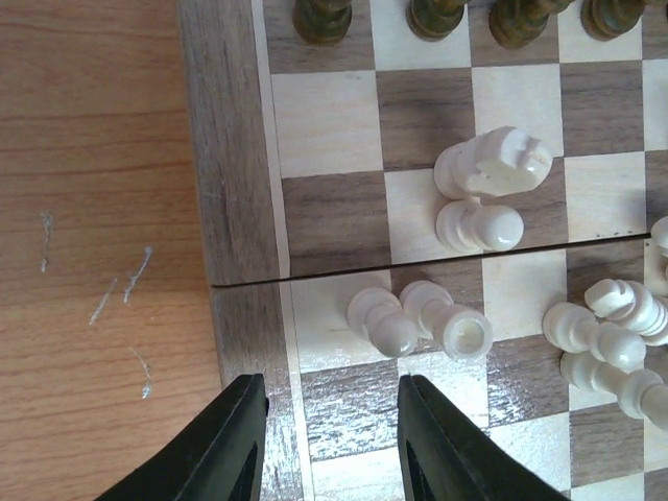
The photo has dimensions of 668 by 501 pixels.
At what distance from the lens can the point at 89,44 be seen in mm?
129

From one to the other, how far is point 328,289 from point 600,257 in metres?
0.094

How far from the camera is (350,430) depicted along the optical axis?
0.422 ft

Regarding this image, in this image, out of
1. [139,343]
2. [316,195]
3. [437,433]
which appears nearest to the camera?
[437,433]

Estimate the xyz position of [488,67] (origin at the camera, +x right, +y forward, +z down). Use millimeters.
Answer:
(49, 125, -57)

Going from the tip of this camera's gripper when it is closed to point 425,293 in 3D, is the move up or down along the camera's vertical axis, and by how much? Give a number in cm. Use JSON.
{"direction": "up", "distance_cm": 2.2}

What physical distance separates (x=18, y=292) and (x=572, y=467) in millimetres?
200

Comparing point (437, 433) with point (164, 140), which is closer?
point (437, 433)

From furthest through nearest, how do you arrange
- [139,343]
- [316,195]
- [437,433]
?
1. [139,343]
2. [316,195]
3. [437,433]

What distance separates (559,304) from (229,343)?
10.8 cm

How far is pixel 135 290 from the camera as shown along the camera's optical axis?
0.454 feet

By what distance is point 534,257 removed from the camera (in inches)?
5.24

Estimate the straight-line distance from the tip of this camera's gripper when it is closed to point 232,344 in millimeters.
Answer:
39

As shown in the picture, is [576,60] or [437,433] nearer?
[437,433]

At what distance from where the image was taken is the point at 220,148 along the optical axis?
114mm

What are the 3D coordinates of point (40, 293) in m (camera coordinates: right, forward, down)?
(-0.096, 0.133, 0.014)

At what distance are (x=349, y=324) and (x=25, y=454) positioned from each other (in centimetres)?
11.9

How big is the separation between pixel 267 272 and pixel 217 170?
3.2 cm

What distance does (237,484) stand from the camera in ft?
0.250

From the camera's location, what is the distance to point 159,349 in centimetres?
14.1

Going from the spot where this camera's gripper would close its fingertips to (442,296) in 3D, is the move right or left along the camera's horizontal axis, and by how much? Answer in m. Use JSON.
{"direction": "right", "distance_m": 0.033}

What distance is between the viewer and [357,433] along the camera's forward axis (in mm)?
129

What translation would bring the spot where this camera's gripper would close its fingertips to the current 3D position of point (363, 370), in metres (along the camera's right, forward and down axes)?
(0.010, 0.032, 0.002)

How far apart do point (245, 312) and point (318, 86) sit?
0.226 feet

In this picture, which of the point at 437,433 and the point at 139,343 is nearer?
the point at 437,433

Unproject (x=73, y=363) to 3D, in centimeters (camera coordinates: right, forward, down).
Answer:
(-8.7, 13.7, 3.8)

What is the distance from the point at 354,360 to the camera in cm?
12.6
